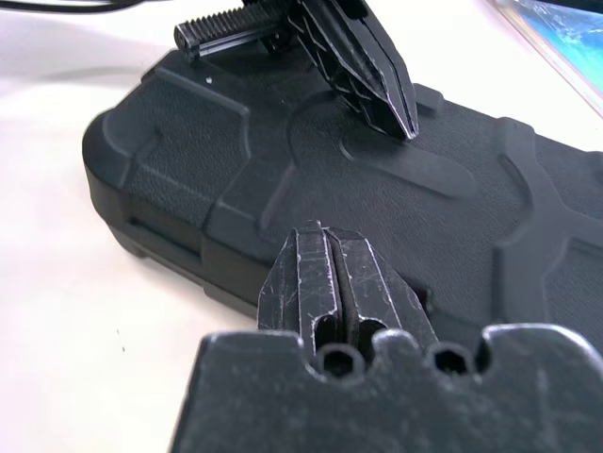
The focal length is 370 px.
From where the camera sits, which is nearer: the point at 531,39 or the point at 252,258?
the point at 252,258

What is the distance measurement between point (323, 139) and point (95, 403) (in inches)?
5.25

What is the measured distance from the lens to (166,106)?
0.146m

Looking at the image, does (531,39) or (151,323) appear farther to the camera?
(531,39)

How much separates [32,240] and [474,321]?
0.184 metres

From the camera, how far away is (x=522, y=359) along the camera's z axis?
4.1 centimetres

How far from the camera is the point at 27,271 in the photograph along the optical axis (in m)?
0.158

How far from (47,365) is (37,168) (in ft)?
0.337

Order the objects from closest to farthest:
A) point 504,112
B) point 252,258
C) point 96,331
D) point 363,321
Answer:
point 363,321
point 252,258
point 96,331
point 504,112

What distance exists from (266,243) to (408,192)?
0.202 feet

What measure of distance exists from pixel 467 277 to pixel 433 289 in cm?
1.5

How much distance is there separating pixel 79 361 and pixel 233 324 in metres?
0.061

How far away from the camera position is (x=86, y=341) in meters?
0.147

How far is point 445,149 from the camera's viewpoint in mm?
166

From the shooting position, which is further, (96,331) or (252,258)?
(96,331)

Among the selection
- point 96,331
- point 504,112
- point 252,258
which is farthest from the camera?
point 504,112

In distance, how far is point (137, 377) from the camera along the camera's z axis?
14.3cm

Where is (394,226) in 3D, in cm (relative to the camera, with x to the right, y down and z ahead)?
(3.4, 0.1, 13.2)

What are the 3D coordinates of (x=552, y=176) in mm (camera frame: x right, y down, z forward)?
(116, -21, 168)

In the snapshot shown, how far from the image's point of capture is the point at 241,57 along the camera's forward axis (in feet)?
0.563

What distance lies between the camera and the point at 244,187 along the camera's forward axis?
0.420ft

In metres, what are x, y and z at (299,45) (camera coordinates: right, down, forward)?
(0.000, -0.089, 0.185)

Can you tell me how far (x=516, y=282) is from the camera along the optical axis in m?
0.126
